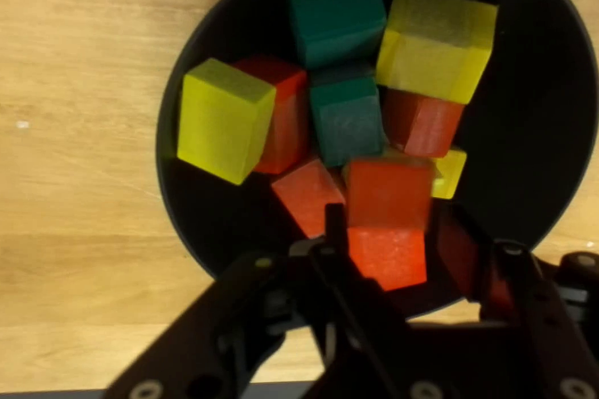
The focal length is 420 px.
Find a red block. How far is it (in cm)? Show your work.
Position in the image: (286, 143)
Opposite edges: (267, 56), (289, 166)
Size in the image = √((289 - 267)² + (166 - 56)²) = 112 px
Actual size ≈ 4.6 cm
Distance from the camera = focal length × actual size / size in the image = 420 × 4.6 / 112 = 17.2 cm
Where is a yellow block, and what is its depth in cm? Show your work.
Position in the image: (228, 99)
Opposite edges: (199, 167), (242, 72)
Size in the image = √((242 - 199)² + (167 - 72)²) = 104 px
Actual size ≈ 3.8 cm
Distance from the camera = focal length × actual size / size in the image = 420 × 3.8 / 104 = 15.3 cm
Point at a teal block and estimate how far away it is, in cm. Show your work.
Position in the image: (337, 15)
Opposite edges: (292, 29), (383, 29)
Size in the image = 383 - 292 = 91 px
Actual size ≈ 3.3 cm
Distance from the camera = focal length × actual size / size in the image = 420 × 3.3 / 91 = 15.2 cm
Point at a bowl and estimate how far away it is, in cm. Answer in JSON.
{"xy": [526, 132], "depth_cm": 19.0}
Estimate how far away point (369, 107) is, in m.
0.165
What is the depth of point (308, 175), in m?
0.187
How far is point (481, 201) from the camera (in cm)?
21.3
